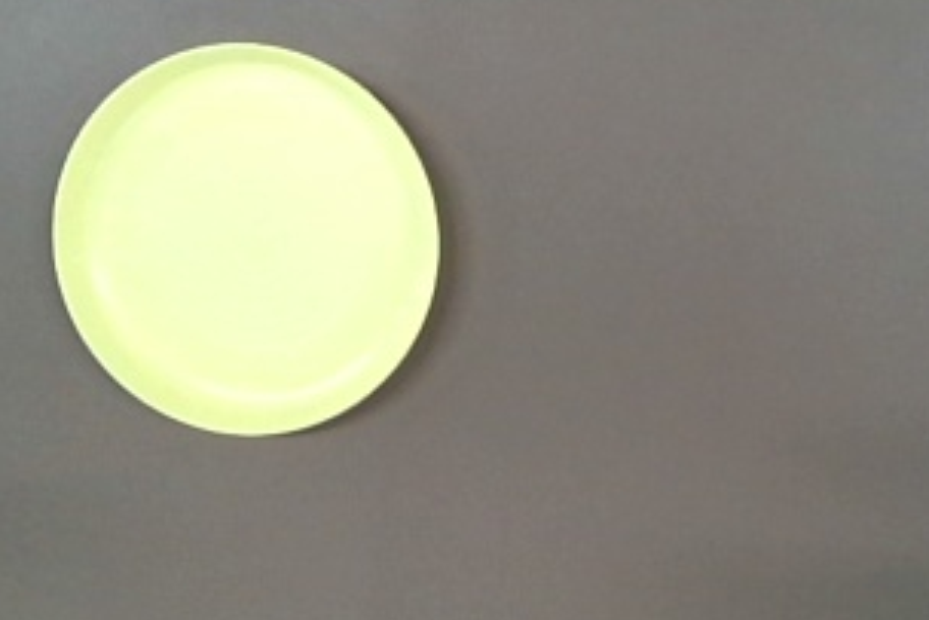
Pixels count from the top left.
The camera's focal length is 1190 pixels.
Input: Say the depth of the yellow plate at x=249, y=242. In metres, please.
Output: 0.570
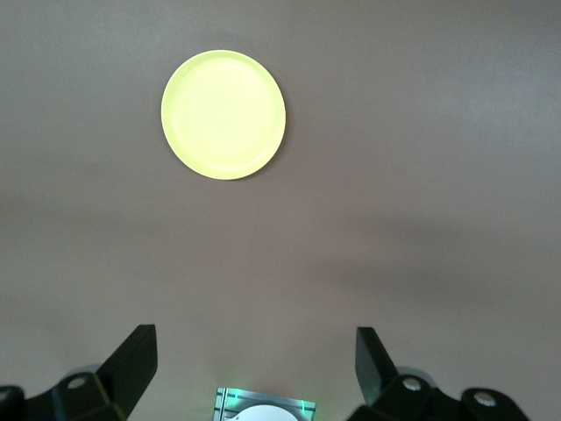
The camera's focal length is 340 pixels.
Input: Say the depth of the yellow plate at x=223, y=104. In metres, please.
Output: 0.508
